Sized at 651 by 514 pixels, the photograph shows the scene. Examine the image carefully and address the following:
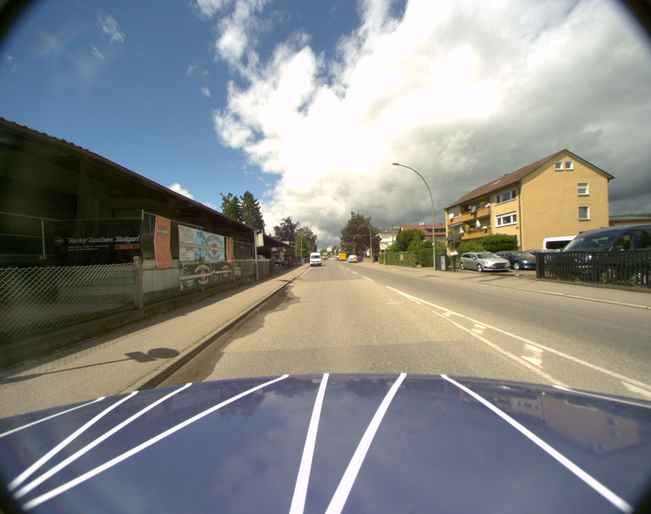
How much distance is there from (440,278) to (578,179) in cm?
2398

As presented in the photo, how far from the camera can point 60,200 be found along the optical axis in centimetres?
878

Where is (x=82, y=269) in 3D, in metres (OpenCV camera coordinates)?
(-7.23, 0.29, 6.77)

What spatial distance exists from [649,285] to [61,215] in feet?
68.7

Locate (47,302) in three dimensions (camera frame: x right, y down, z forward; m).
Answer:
(-9.54, 1.46, 7.81)

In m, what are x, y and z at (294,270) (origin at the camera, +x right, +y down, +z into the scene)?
(-4.18, 1.41, 29.61)

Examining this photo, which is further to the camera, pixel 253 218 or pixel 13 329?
pixel 253 218

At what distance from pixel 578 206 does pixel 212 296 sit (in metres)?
36.8

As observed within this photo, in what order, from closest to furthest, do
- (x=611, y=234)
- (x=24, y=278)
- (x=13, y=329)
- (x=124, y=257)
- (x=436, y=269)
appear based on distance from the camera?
(x=13, y=329)
(x=124, y=257)
(x=24, y=278)
(x=611, y=234)
(x=436, y=269)

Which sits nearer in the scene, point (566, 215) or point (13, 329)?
point (13, 329)

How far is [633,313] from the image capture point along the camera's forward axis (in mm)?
5978

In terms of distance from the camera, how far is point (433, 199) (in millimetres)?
20726

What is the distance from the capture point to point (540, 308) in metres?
6.82

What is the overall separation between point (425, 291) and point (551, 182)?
27014mm

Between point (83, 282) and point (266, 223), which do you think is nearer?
point (83, 282)

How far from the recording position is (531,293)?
9203mm

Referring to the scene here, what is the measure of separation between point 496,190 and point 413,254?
46.9 feet

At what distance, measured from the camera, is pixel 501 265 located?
15.9 meters

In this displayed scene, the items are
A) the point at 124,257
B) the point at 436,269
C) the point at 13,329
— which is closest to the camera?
the point at 13,329

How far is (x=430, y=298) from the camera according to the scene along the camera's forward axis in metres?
8.45

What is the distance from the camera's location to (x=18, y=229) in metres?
7.53

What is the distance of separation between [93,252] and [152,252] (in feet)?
4.63

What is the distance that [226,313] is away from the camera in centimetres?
683
